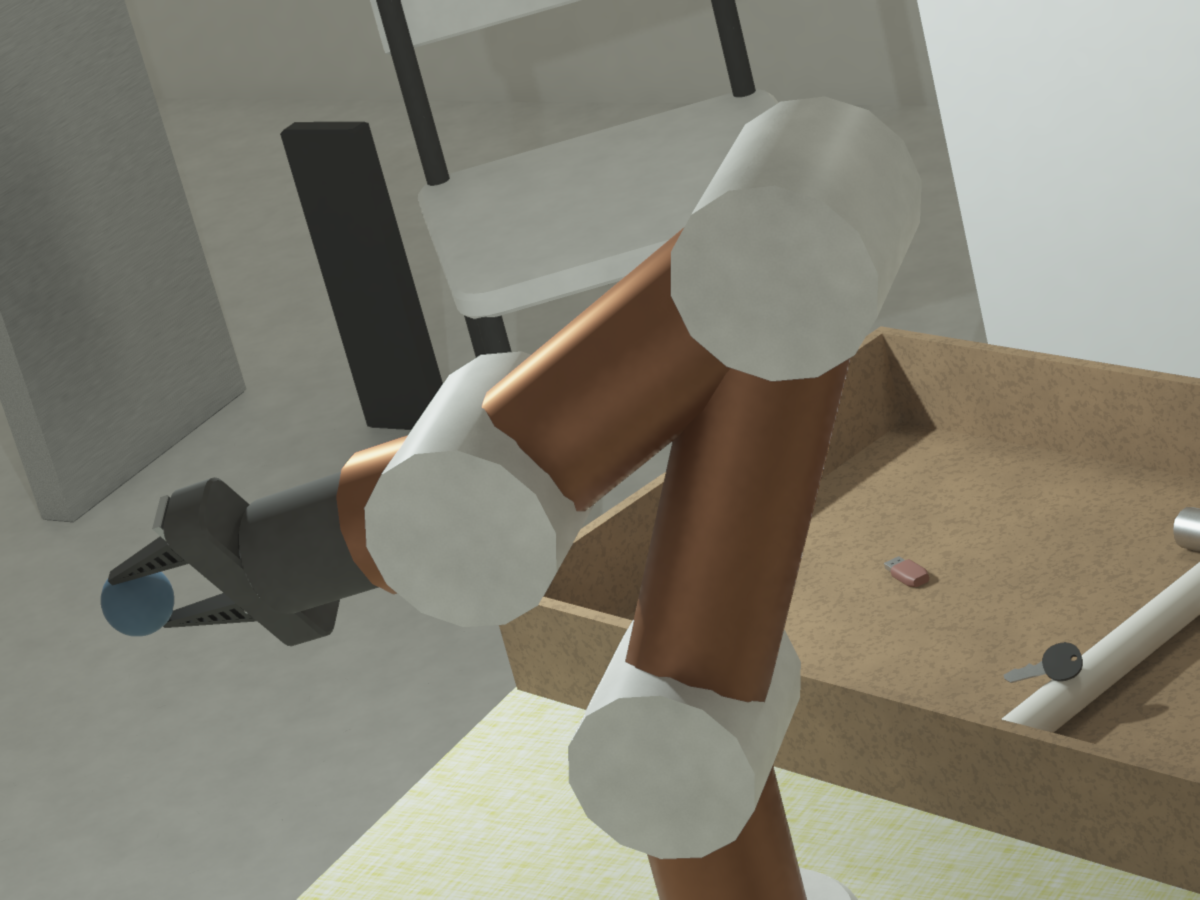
- 3D distance between the ball at 138,604 and the key at 1051,665: 0.55 meters.
- depth order pixel 6,516 vs the key at 1051,665 - farther: Pixel 6,516.
- measured distance the plug at 907,572 to pixel 496,664: 1.63 meters.
- the plug at 907,572 camera distance: 2.12 meters.
